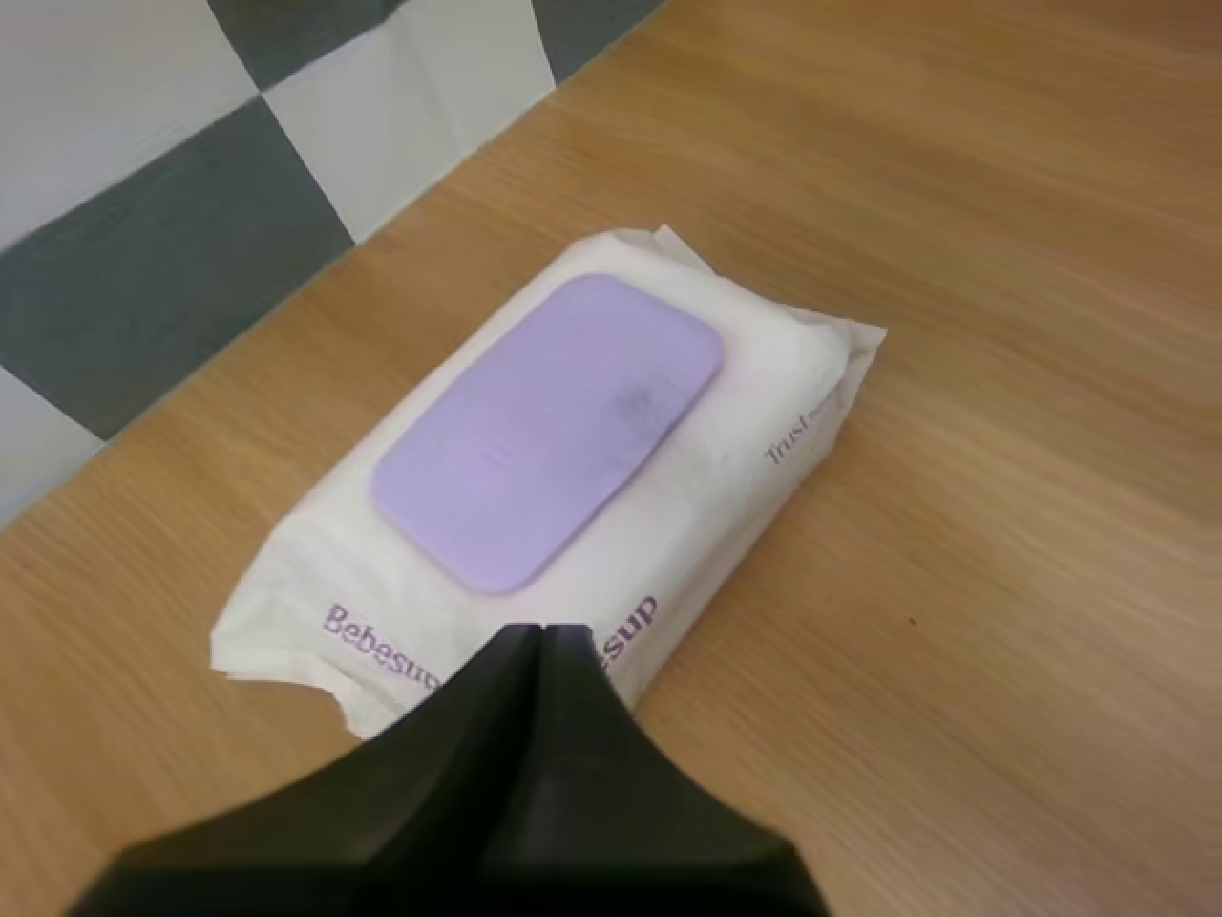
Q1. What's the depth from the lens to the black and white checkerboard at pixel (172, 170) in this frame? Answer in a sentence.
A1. The camera sees the black and white checkerboard at pixel (172, 170) at a depth of 12.2 in.

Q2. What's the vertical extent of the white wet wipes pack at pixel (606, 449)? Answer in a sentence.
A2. The white wet wipes pack at pixel (606, 449) rises 3.0 in from the table.

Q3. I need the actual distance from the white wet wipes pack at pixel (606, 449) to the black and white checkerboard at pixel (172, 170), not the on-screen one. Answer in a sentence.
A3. In the real scene, the white wet wipes pack at pixel (606, 449) and the black and white checkerboard at pixel (172, 170) are separated by 9.4 in, point to point.

